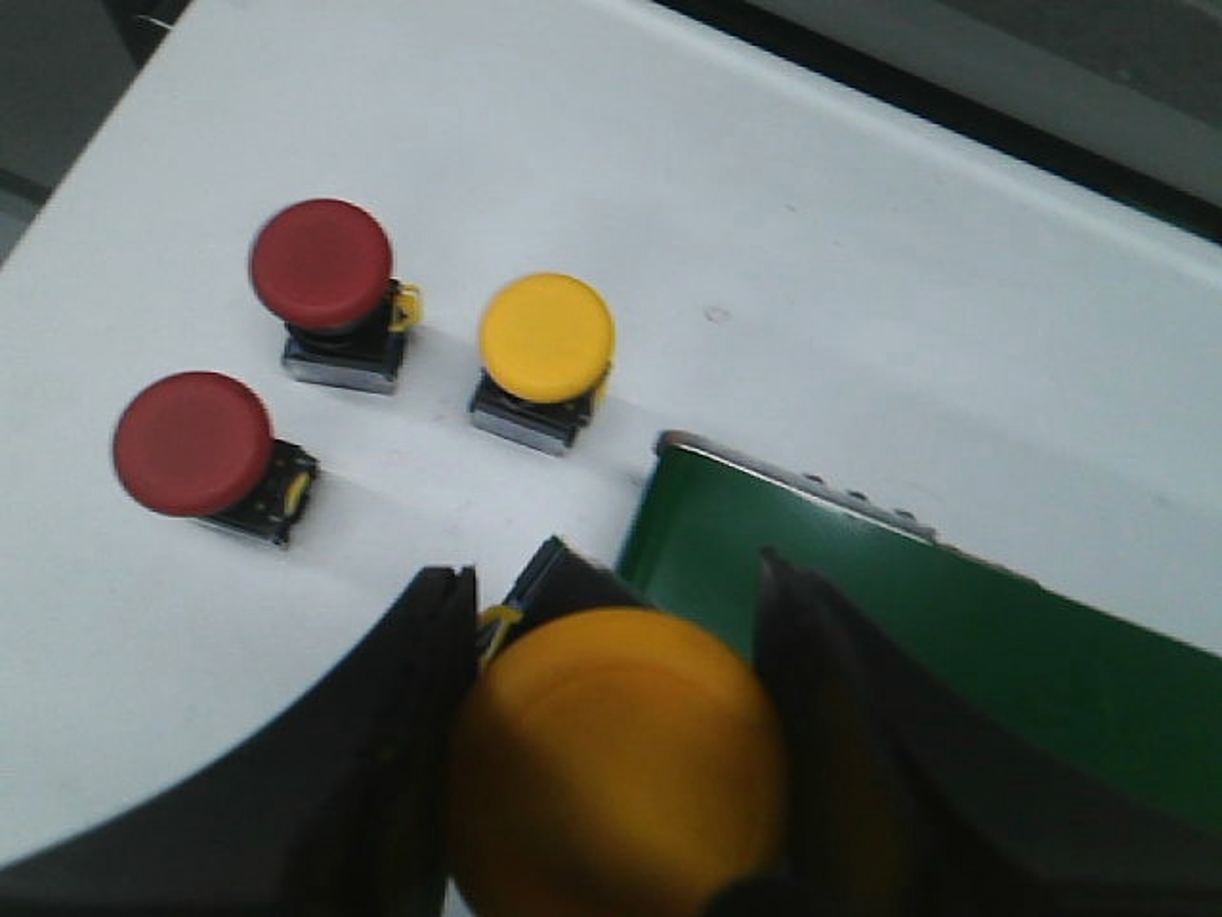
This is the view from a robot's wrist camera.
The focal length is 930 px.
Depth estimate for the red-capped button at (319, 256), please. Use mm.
256 mm
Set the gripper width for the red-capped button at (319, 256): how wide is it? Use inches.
1.4 in
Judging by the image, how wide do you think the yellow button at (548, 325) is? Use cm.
3.7 cm
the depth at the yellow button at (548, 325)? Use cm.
25.8 cm
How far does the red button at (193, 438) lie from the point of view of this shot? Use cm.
24.1 cm
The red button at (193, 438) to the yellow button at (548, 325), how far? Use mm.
96 mm
